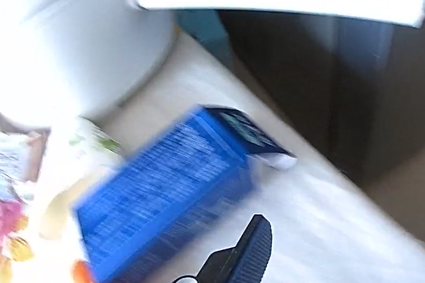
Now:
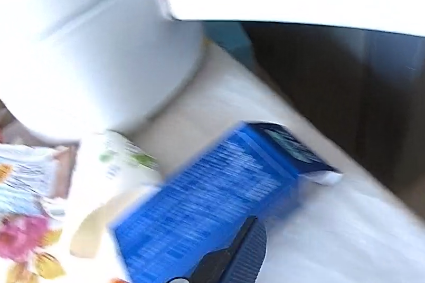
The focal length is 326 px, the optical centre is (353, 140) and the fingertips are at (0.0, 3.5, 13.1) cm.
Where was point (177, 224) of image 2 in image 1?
[130, 203]
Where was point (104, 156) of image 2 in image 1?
[73, 141]
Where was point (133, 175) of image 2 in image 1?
[96, 158]
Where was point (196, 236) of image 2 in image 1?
[147, 215]
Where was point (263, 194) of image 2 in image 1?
[212, 175]
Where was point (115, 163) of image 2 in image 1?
[82, 148]
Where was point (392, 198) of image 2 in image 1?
[347, 183]
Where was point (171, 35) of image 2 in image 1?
[139, 23]
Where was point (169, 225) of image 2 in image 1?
[123, 204]
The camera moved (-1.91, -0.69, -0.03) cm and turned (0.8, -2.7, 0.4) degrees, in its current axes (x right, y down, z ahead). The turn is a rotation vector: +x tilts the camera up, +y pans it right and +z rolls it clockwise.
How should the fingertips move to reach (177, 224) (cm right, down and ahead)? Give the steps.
In image 1: (130, 203)
Lens distortion: too large to triangulate
Depth by eye ≈ 14.3 cm
Right of the camera ≈ -8.9 cm
Down from the camera ≈ 4.2 cm
Offset = (right, down, depth) − fingertips = (-8.9, 4.2, 14.3) − (0.0, 3.5, 13.1) = (-8.9, 0.7, 1.2) cm
Between the fingers? no
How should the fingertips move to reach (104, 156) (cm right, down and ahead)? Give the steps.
In image 1: (73, 141)
Lens distortion: too large to triangulate
Depth by eye ≈ 17.2 cm
Right of the camera ≈ -16.7 cm
Down from the camera ≈ 1.0 cm
Offset = (right, down, depth) − fingertips = (-16.7, 1.0, 17.2) − (0.0, 3.5, 13.1) = (-16.7, -2.5, 4.1) cm
Between the fingers? no
